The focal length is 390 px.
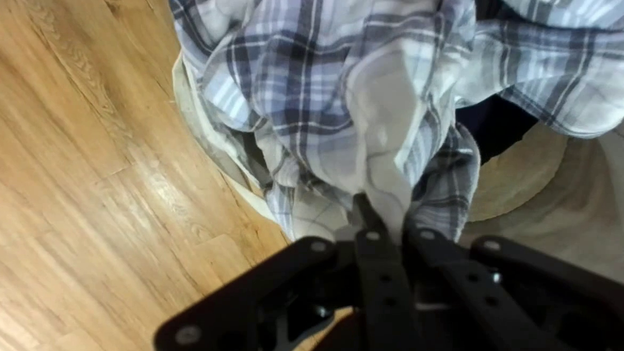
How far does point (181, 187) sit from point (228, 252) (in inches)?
10.88

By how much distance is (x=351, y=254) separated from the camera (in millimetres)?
124

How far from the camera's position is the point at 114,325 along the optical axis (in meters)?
1.385

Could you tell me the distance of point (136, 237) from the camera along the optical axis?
124.7cm

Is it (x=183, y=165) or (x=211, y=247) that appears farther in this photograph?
(x=211, y=247)

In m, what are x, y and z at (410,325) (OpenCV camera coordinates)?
(0.020, 0.030, 0.079)

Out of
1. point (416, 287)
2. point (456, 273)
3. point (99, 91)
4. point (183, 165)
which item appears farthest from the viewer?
point (183, 165)

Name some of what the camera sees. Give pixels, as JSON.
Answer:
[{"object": "plaid shirt", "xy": [307, 96]}]

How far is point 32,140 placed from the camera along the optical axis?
3.566 feet

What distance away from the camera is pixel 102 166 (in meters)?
1.136

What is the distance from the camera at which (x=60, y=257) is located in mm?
1252

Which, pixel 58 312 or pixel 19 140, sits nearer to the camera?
pixel 19 140

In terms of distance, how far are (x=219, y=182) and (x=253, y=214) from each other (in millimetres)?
153

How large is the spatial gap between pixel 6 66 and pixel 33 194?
0.369 metres

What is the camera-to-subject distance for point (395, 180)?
6.09 inches

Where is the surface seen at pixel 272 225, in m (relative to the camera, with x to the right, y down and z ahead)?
(-0.129, 0.164, 1.275)

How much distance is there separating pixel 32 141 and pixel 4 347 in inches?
32.57

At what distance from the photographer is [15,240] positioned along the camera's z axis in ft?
3.975
